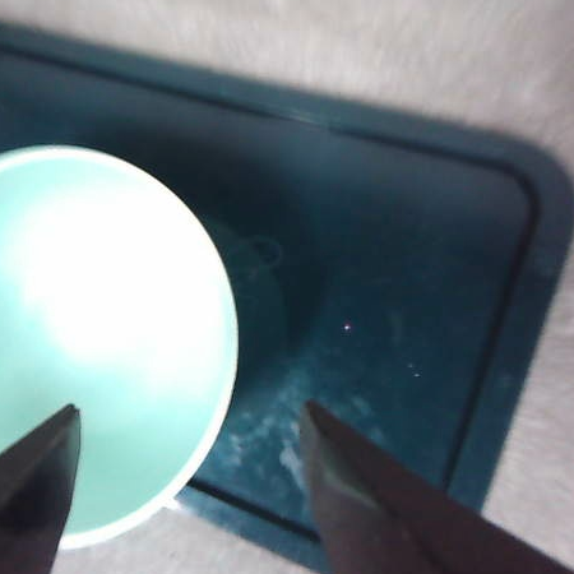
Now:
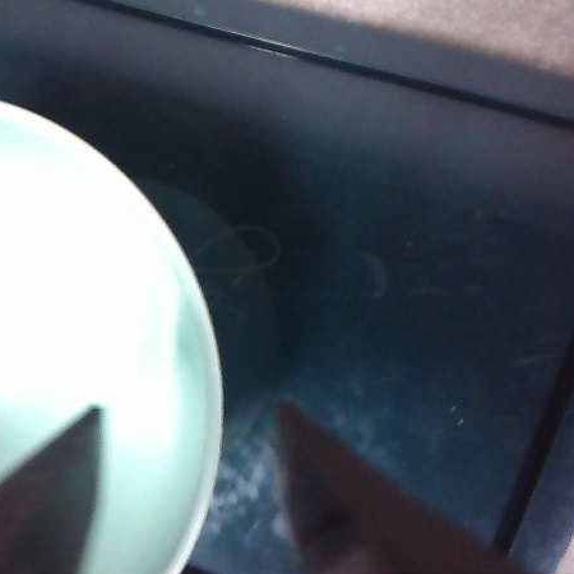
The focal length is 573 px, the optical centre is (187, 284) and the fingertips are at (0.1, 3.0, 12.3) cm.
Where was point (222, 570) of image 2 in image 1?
[242, 492]
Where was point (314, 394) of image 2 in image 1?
[308, 358]
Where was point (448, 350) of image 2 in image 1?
[405, 323]
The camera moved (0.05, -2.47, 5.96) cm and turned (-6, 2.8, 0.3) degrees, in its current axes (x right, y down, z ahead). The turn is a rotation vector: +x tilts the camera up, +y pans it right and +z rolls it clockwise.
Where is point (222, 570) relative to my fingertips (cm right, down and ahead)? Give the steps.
In image 1: (242, 492)
Lens distortion: small
Corrected for the turn = (242, 492) rotated by (6, -2.8, -0.3) degrees = (213, 426)
Parallax in y = 426 − 570 = -144 px
Pixels from centre = 426 − 284 = 142 px
Depth = (focal length × move down − pixels from centre × move ahead) / parallax = (573 × (-2.47) − 142 × 5.96) / (-144) = (-1415.31 − 846.32) / (-144) = -2261.63 / (-144) = 15.7 cm
Right of the camera = (x − centre x) × depth / focal length = (222 − 187) × 15.7 / 573 = 1.0 cm
Down from the camera = (y − centre y) × depth / focal length = (570 − 284) × 15.7 / 573 = 7.8 cm
Offset = (right, down, depth) − fingertips = (1.0, 7.8, 15.7) − (0.1, 3.0, 12.3) = (0.9, 4.8, 3.4) cm
Would the fingertips close on that exact spot? no
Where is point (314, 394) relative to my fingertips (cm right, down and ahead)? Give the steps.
In image 1: (308, 358)
Lens distortion: small
Corrected for the turn = (308, 358) rotated by (6, -2.8, -0.3) degrees = (278, 297)
Parallax in y = 297 − 394 = -97 px
Pixels from centre = 297 − 284 = 13 px
Depth = (focal length × move down − pixels from centre × move ahead) / parallax = (573 × (-2.47) − 13 × 5.96) / (-97) = (-1415.31 − 77.48) / (-97) = -1492.79 / (-97) = 15.4 cm
Right of the camera = (x − centre x) × depth / focal length = (314 − 187) × 15.4 / 573 = 3.4 cm
Down from the camera = (y − centre y) × depth / focal length = (394 − 284) × 15.4 / 573 = 3.0 cm
Offset = (right, down, depth) − fingertips = (3.4, 3.0, 15.4) − (0.1, 3.0, 12.3) = (3.3, 0.0, 3.1) cm
Would the fingertips close on that exact spot? no
